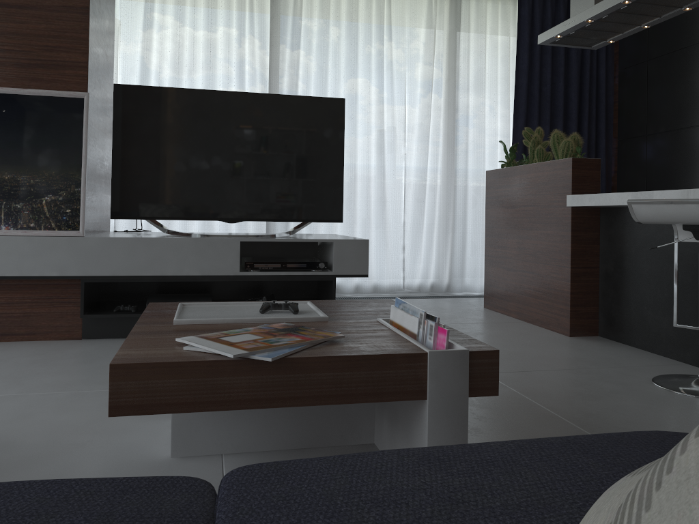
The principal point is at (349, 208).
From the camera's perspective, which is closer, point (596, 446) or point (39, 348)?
point (596, 446)

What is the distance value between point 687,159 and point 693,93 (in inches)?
18.9

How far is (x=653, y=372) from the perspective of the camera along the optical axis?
2.51 meters

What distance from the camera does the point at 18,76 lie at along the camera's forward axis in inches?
113

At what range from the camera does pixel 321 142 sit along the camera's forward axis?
133 inches

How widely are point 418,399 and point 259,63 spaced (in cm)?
381

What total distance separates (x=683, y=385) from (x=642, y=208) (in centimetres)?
68

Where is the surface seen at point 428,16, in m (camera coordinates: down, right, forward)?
(-1.57, 0.64, 4.93)

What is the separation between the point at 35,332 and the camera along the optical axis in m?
2.89

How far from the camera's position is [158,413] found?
1.15m

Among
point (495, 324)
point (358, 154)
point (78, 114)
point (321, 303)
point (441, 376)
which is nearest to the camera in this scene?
point (441, 376)

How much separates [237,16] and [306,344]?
12.5ft

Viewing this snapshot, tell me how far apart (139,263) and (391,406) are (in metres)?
1.84

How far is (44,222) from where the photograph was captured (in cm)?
287

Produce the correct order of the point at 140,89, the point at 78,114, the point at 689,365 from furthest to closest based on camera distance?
the point at 140,89
the point at 78,114
the point at 689,365

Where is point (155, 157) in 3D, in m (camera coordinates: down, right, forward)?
(-0.26, -1.02, 3.17)

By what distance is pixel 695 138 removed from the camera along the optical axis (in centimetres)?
436

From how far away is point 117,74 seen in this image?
4.40 metres

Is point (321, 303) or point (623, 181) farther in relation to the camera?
point (623, 181)

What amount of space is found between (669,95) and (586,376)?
121 inches

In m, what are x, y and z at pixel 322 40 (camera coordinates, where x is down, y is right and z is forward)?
(-1.31, -0.21, 4.70)

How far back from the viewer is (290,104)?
3331 mm
